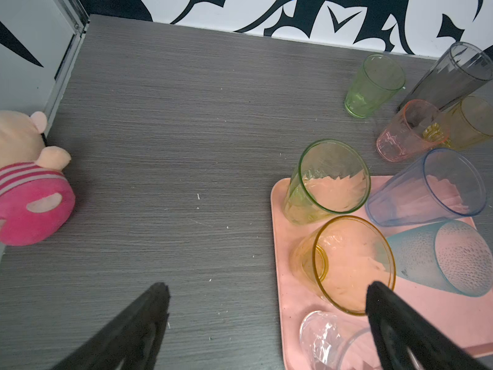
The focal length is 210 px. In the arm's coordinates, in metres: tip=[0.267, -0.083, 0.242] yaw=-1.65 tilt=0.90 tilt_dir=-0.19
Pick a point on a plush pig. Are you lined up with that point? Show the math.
Plush pig: pixel (23, 158)
Where the gripper would land if it went straight down: (240, 284)
Error right in the picture ~ -0.284 m
Error up in the picture ~ 0.138 m
Picture right, in the arm's axes = (cos(yaw), sin(yaw)) = (cos(-1.65), sin(-1.65)) = (-0.079, -0.997)
Picture up, in the arm's axes = (-sin(yaw), cos(yaw)) = (0.997, -0.079)
Move = error right * picture right + error up * picture up = -0.284 * (-0.079, -0.997) + 0.138 * (0.997, -0.079) = (0.160, 0.272) m
Target = tip + move = (0.267, -0.083) + (0.160, 0.272) = (0.427, 0.189) m
Length of the move = sqrt(0.160**2 + 0.272**2) = 0.316 m
Lined up (within 0.02 m)? 0.316 >= 0.02, so no
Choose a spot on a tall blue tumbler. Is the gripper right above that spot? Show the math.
Tall blue tumbler: pixel (425, 197)
Where the gripper would land if it went straight down: (240, 284)
Error right in the picture ~ 0.216 m
Error up in the picture ~ 0.090 m
Picture right, in the arm's axes = (cos(yaw), sin(yaw)) = (cos(-1.65), sin(-1.65)) = (-0.079, -0.997)
Picture up, in the arm's axes = (-sin(yaw), cos(yaw)) = (0.997, -0.079)
Move = error right * picture right + error up * picture up = 0.216 * (-0.079, -0.997) + 0.090 * (0.997, -0.079) = (0.073, -0.222) m
Target = tip + move = (0.267, -0.083) + (0.073, -0.222) = (0.340, -0.305) m
Length of the move = sqrt(0.073**2 + (-0.222)**2) = 0.234 m
Lined up (within 0.02 m)? 0.234 >= 0.02, so no
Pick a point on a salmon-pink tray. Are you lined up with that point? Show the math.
Salmon-pink tray: pixel (475, 321)
Where the gripper would land if it went straight down: (240, 284)
Error right in the picture ~ 0.375 m
Error up in the picture ~ -0.054 m
Picture right, in the arm's axes = (cos(yaw), sin(yaw)) = (cos(-1.65), sin(-1.65)) = (-0.079, -0.997)
Picture up, in the arm's axes = (-sin(yaw), cos(yaw)) = (0.997, -0.079)
Move = error right * picture right + error up * picture up = 0.375 * (-0.079, -0.997) + (-0.054) * (0.997, -0.079) = (-0.083, -0.370) m
Target = tip + move = (0.267, -0.083) + (-0.083, -0.370) = (0.184, -0.453) m
Length of the move = sqrt((-0.083)**2 + (-0.370)**2) = 0.379 m
Lined up (within 0.02 m)? 0.379 >= 0.02, so no
